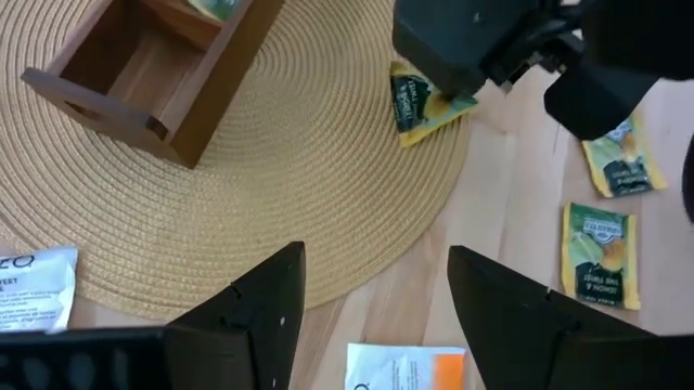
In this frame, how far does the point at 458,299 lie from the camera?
9.8 cm

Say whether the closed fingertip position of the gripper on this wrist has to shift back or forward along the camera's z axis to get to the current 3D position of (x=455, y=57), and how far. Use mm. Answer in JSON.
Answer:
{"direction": "forward", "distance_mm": 56}

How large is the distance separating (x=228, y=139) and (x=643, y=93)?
25.6 cm

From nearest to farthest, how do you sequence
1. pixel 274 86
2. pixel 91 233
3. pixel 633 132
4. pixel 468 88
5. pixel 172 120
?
pixel 468 88, pixel 172 120, pixel 91 233, pixel 274 86, pixel 633 132

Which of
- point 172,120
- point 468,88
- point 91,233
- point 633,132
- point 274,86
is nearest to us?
point 468,88

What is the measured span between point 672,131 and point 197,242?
0.416m

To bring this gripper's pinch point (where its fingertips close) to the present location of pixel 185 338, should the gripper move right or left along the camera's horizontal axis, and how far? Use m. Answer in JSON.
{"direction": "left", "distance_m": 0.030}

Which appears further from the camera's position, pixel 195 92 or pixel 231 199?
pixel 231 199

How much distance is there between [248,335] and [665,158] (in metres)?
0.394

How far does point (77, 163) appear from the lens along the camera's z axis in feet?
0.751

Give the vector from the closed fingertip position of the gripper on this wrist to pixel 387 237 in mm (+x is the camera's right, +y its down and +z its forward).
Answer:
(17, 9, 143)

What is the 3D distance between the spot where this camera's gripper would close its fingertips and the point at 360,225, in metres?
0.142

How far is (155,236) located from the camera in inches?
8.92

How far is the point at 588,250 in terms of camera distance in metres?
0.273

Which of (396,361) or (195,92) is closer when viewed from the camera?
(195,92)

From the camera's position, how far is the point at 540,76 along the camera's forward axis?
0.308 m

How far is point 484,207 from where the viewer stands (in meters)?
0.271

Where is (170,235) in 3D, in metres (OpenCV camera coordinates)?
(-0.117, 0.024, 0.228)

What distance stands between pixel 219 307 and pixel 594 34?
13.1 cm

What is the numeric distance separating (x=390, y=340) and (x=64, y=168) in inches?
9.60

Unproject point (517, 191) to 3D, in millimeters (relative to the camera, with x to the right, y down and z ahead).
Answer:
(134, -6, 279)

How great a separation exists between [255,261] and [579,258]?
9.64 inches

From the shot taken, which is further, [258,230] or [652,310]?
[652,310]

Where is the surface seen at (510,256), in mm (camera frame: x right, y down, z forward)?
(122, 44, 266)

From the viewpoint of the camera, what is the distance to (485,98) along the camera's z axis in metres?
0.294

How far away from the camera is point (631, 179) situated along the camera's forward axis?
29.5cm

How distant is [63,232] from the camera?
0.218m
